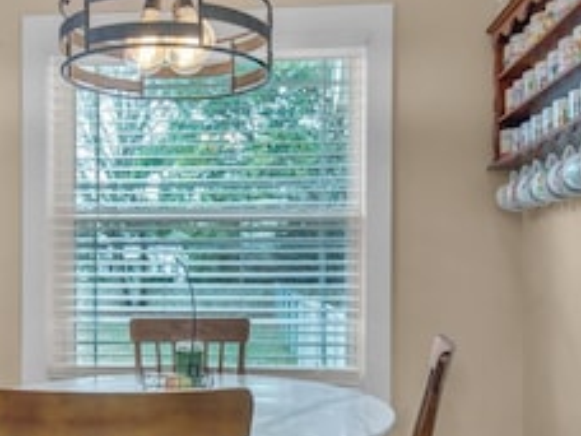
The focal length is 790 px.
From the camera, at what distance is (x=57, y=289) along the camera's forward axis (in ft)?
9.70

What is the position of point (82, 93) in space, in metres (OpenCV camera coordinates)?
(-0.79, -0.46, 2.97)

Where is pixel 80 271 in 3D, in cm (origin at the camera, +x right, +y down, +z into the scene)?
(-81, 21, 297)

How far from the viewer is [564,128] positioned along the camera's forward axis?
225cm

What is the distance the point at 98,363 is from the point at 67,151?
0.82m

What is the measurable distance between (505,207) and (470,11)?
73 centimetres

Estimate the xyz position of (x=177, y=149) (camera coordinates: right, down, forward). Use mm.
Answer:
(-433, -251, 2965)

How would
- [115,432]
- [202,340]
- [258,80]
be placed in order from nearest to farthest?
[115,432] → [258,80] → [202,340]

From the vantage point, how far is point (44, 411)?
1.25 m

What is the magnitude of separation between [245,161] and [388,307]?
747 mm

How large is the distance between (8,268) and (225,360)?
0.91m

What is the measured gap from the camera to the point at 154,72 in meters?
2.21

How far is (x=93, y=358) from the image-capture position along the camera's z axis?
295 cm

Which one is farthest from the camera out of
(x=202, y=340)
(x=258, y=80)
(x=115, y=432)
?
(x=202, y=340)

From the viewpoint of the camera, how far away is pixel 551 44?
2420 mm

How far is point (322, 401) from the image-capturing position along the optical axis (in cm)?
220

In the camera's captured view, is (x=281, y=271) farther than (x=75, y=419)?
Yes

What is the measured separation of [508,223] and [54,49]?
1801 mm

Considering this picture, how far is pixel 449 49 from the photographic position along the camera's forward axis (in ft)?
9.80

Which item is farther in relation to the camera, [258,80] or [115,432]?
[258,80]

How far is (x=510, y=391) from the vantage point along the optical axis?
291 cm

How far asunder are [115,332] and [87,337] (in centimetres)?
11

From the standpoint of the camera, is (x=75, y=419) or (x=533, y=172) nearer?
(x=75, y=419)
